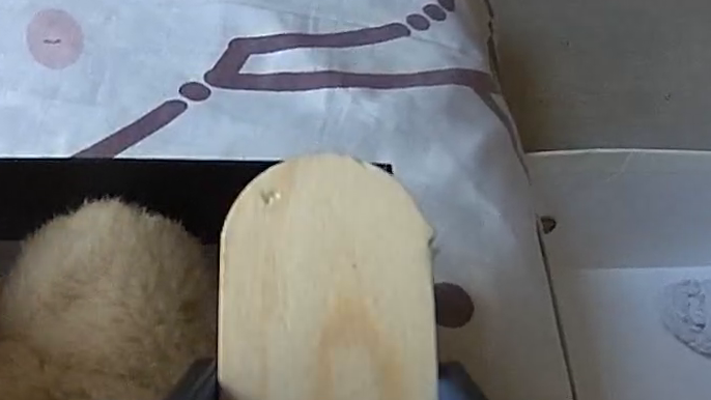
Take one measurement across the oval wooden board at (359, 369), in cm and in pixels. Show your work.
Actual span ≈ 3.8 cm
Edges: (219, 371), (435, 368)
Span in pixels = √((435 - 219)² + (371 - 368)²) = 216 px
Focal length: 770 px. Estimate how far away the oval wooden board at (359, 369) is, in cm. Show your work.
Distance from the camera = focal length × actual span / span in pixels = 770 × 3.8 / 216 = 13.5 cm
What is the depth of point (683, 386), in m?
0.449
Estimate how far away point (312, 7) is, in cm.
39.6
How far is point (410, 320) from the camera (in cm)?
13.7
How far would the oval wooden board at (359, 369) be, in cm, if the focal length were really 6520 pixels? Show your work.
Distance from the camera = focal length × actual span / span in pixels = 6520 × 3.8 / 216 = 114.7 cm
